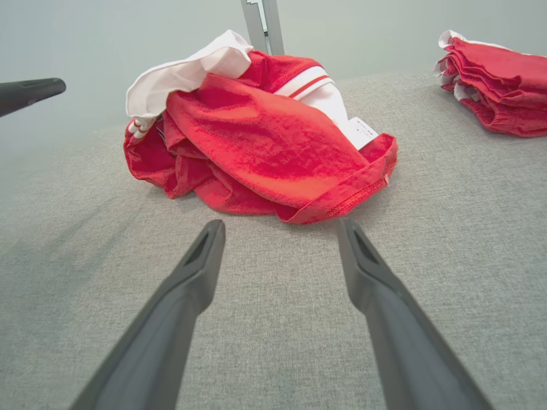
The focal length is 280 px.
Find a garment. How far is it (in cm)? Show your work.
Pixel: (239, 127)
Edge pixels: (129, 89), (387, 179)
Apparent size = sqrt((387 - 129)**2 + (179 - 89)**2) = 273 px
Real size ~ 20.4 cm
Distance = focal length * real size / apparent size = 280 * 20.4 / 273 = 20.9 cm
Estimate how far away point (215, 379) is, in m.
0.171
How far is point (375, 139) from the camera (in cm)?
23.0
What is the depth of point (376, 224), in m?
0.214
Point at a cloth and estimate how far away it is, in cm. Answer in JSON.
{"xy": [534, 96], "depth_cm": 21.8}
